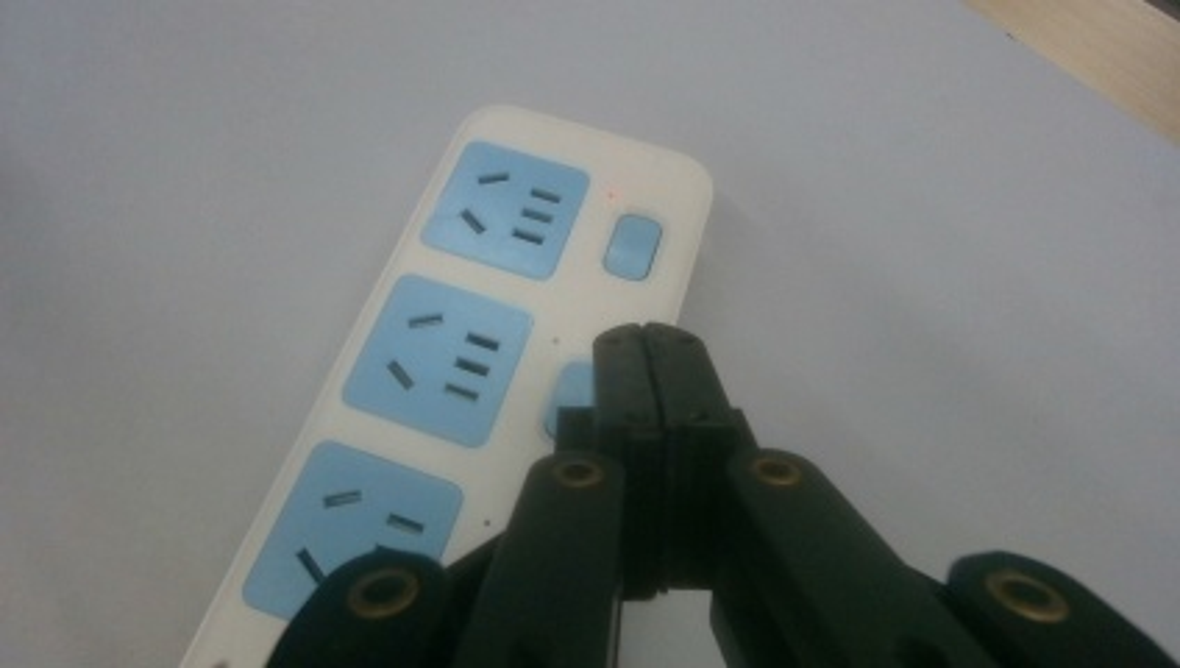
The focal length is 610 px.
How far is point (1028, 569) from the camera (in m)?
0.057
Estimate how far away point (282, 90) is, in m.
0.200
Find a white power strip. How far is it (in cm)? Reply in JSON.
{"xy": [552, 243], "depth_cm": 15.0}
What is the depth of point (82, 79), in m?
0.197
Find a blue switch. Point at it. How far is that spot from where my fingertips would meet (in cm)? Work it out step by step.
Where the fingertips would meet: pixel (636, 368), depth ~ 11.2 cm
Blue switch: pixel (627, 257), depth ~ 15.0 cm
Forward = object depth - fingertip depth = 15.0 - 11.2 = 3.8 cm
Right of the fingertips ~ 0.1 cm
Down from the fingertips ~ -2.5 cm
Distance = sqrt(forward**2 + right**2 + down**2) = sqrt(3.8**2 + 0.1**2 + (-2.5)**2) = 4.5 cm
